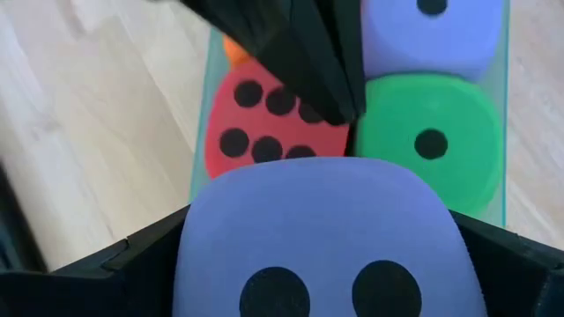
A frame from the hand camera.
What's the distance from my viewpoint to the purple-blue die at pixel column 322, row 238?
About 6.6cm.
